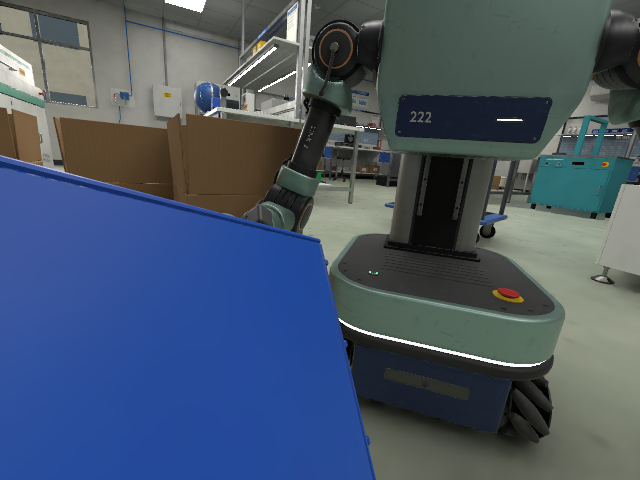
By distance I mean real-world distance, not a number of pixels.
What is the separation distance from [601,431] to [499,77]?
678 mm

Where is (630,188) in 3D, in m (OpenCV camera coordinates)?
(1.332, -0.221, 1.258)

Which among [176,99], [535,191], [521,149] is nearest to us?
[521,149]

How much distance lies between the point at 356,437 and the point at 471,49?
1.825ft

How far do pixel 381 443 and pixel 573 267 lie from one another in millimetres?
1680

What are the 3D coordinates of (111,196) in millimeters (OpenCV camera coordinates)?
(-61, -13, 85)

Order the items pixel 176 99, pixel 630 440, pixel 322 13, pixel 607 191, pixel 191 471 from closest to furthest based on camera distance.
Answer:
pixel 191 471 → pixel 630 440 → pixel 607 191 → pixel 322 13 → pixel 176 99

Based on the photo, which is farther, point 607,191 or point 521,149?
point 607,191

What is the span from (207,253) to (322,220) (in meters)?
2.205

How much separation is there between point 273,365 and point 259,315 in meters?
0.020

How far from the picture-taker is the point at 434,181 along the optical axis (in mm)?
697

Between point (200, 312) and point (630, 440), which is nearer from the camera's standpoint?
point (200, 312)

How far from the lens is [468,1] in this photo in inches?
17.71

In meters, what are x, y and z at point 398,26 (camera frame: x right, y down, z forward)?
(0.129, -0.352, 0.483)

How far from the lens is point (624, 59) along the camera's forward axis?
423 mm

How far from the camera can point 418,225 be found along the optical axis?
731 mm

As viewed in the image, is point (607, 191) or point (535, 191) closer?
point (607, 191)

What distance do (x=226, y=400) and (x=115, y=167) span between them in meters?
1.000

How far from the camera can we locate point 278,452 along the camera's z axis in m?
0.102

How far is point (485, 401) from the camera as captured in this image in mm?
485

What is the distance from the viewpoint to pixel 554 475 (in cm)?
46.9

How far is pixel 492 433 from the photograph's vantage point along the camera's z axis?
0.536m

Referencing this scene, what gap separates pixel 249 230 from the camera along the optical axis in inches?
5.09
